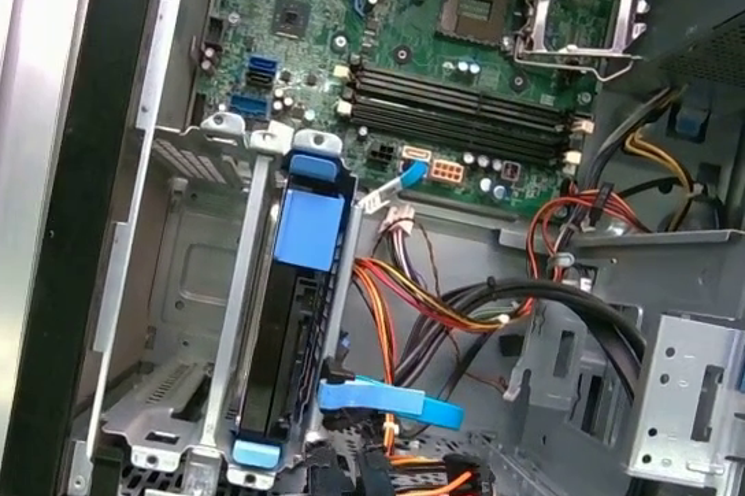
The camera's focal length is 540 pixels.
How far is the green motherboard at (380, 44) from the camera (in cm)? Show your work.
Physical size ≈ 25.2 cm
Opposite edges: (213, 10), (596, 88)
Size in pixels = √((596 - 213)² + (88 - 10)²) = 391 px
Depth = focal length × physical size / size in pixels = 540 × 25.2 / 391 = 34.8 cm
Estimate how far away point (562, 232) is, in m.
0.34
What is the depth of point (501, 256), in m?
0.36
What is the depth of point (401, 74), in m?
0.34
